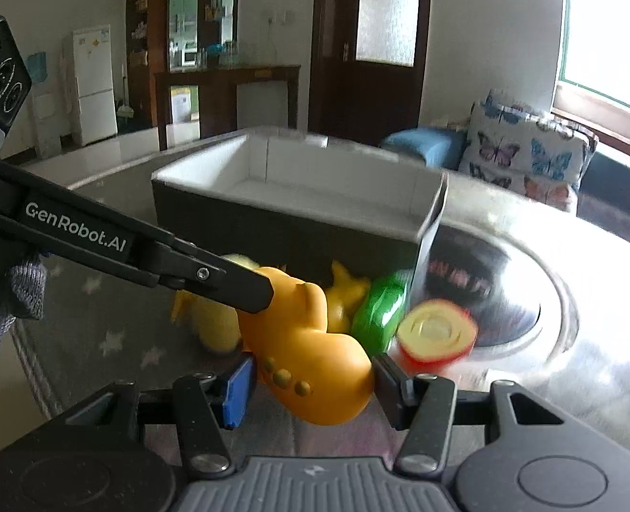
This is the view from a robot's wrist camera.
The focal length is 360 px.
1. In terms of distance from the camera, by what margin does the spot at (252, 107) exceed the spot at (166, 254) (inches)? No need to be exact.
Estimated 103 inches.
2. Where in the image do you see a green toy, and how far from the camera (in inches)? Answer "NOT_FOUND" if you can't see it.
(383, 309), 9 inches
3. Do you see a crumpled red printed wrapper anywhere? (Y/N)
N
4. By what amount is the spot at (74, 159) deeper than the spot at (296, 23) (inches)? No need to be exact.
Something like 35 inches.
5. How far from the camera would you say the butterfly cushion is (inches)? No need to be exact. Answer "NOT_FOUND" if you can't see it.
53 inches.
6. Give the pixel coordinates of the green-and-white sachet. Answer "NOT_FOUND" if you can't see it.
NOT_FOUND
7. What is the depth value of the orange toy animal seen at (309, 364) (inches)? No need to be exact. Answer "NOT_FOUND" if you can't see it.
5 inches or so.
